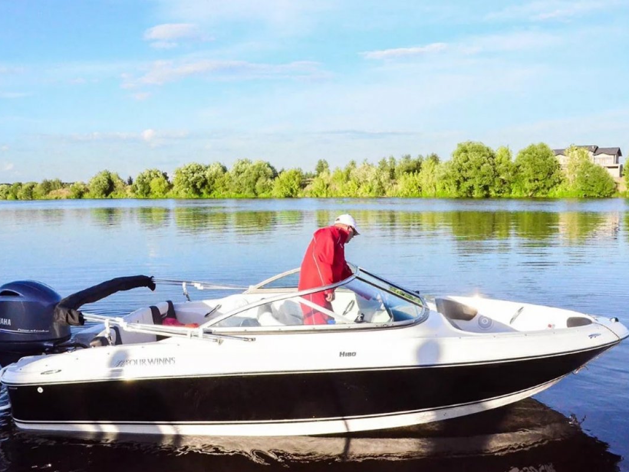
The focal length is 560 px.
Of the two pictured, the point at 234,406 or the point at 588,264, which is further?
the point at 588,264

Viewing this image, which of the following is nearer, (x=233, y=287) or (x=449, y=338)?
(x=449, y=338)

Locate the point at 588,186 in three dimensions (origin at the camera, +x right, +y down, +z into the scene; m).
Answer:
(33.41, -6.00, 68.44)

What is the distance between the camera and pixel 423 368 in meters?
5.38

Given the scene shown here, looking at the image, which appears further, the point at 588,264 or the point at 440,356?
the point at 588,264

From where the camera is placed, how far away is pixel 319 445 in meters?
5.61

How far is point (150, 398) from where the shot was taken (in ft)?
17.9

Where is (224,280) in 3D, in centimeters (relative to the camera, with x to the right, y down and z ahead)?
(-219, 108, 1370)

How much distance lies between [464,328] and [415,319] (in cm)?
129

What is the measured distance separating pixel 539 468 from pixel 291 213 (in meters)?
39.0

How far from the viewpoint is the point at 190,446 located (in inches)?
221

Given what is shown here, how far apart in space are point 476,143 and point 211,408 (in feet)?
234

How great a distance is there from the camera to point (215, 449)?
5.53 meters

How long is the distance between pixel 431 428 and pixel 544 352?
1.40 m

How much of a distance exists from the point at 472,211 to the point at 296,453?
39.1 meters

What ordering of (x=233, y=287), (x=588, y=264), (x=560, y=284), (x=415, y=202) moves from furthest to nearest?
(x=415, y=202), (x=588, y=264), (x=560, y=284), (x=233, y=287)

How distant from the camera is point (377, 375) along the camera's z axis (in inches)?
210

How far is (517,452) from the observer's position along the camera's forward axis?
214 inches

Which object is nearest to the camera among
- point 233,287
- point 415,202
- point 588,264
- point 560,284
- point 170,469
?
point 170,469

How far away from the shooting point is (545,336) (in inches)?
224

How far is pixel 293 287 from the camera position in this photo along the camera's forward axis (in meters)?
7.61

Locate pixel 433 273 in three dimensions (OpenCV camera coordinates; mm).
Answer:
(3066, 964, 14486)

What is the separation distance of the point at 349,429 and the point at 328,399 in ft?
1.64
